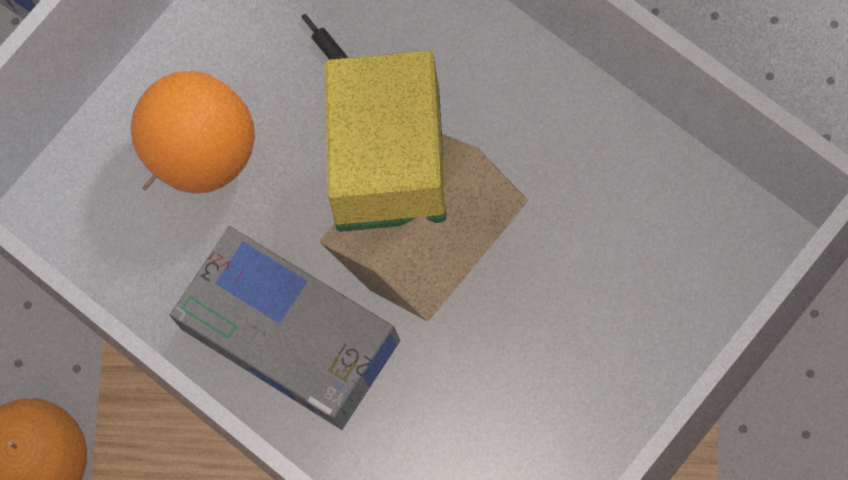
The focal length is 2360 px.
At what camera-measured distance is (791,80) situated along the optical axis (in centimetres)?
130.9

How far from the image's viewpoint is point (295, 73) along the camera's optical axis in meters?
1.334

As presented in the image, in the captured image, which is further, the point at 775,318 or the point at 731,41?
the point at 731,41

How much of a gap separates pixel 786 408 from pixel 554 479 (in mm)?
130

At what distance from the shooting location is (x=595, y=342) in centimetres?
127.7

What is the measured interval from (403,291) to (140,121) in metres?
0.175

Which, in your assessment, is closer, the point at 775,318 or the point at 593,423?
the point at 775,318

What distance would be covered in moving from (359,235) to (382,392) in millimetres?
91

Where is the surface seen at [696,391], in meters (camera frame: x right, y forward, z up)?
(0.133, 1.147, -0.074)

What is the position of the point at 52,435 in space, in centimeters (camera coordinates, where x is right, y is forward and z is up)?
(-19.6, 124.0, -10.3)

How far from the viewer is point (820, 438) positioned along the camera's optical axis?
1.255 metres

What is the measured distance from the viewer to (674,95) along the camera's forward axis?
126.2cm

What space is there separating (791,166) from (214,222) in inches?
12.70

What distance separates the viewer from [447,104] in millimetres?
1321

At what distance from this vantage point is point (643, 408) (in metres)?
1.265

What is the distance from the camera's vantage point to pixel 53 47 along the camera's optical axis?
126.1 cm

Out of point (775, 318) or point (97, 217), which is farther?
point (97, 217)
